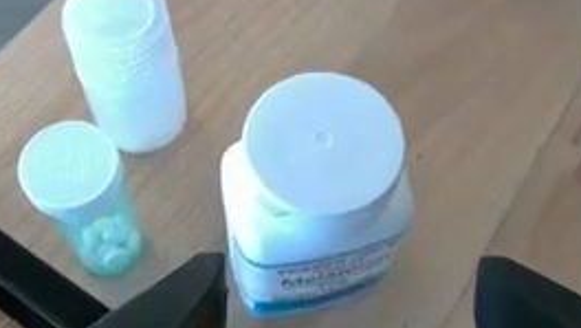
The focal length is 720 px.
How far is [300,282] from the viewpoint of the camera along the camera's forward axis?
200mm

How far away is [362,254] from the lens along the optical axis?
0.630ft

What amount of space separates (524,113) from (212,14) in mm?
131

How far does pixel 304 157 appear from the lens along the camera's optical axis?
0.169 m

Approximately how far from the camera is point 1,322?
0.382 meters

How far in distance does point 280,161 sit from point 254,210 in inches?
0.57

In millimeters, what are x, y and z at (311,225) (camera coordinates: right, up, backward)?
(5, -15, -169)

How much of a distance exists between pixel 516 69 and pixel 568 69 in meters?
0.022

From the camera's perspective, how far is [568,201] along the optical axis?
423mm

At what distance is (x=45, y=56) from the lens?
0.921 feet

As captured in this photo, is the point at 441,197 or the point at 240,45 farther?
the point at 240,45

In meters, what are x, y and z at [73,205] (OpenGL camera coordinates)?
(-0.056, -0.011, -0.186)

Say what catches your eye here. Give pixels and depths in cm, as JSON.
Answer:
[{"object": "small greenish bottle", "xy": [80, 197], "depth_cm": 18.7}, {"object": "white bottle", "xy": [126, 60], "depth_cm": 21.5}, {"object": "large labelled bottle", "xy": [318, 194], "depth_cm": 16.6}]

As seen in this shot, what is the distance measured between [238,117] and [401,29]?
0.078m

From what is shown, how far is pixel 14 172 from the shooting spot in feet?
0.845

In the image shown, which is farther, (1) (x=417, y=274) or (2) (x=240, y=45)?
(2) (x=240, y=45)

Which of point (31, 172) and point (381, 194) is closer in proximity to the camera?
point (381, 194)

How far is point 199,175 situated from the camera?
0.851 feet
